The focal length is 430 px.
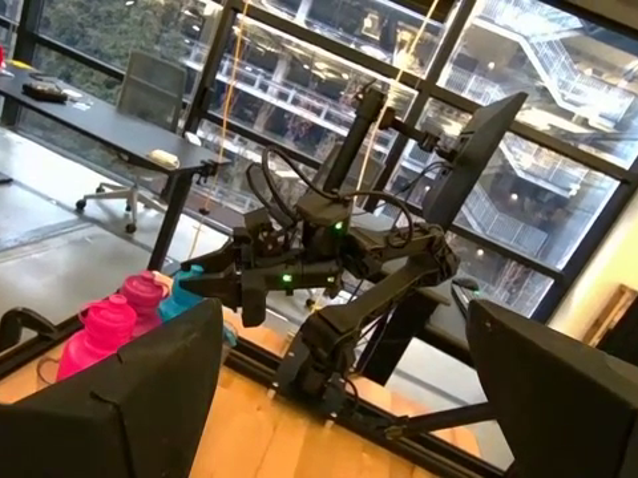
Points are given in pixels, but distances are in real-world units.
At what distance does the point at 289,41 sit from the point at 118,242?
1876mm

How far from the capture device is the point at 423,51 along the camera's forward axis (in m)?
2.947

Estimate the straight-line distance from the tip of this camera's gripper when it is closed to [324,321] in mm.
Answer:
608

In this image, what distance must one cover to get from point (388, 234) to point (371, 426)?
0.356 m

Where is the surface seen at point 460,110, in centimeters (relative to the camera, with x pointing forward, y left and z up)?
(296.8, -95.8, 87.2)

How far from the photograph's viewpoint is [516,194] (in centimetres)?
300.7

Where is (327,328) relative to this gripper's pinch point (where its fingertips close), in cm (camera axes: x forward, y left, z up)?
(59.0, -0.7, -12.6)

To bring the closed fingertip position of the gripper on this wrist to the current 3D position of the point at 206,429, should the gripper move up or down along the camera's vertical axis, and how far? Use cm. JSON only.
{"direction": "down", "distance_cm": 25.4}

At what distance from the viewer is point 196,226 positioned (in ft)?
11.368

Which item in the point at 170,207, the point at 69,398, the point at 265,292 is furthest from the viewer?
the point at 170,207

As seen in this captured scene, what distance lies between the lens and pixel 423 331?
1.161 meters

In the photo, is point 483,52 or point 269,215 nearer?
point 269,215

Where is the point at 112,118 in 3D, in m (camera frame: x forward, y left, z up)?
(2.514, 1.236, 0.718)

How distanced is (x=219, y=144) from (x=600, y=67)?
2640 mm

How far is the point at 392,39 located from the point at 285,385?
283.8 cm

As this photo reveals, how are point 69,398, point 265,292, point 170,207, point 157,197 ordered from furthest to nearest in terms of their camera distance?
point 157,197
point 170,207
point 265,292
point 69,398

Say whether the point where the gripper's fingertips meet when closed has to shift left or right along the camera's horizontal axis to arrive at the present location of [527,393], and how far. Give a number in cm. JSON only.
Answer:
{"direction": "right", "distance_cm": 3.4}

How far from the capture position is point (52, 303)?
80.09 inches

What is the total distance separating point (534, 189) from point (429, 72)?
1068 millimetres

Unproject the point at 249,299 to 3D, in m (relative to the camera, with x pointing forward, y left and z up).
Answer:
(0.543, 0.089, -0.077)

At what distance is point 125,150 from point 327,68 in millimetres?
1686

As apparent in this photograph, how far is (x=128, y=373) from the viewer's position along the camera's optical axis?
0.066 meters

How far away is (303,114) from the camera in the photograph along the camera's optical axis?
10.649ft

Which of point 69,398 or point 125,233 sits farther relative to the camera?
point 125,233

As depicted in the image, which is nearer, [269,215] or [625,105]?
[269,215]

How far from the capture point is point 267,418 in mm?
681

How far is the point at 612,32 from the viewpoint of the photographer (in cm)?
268.5
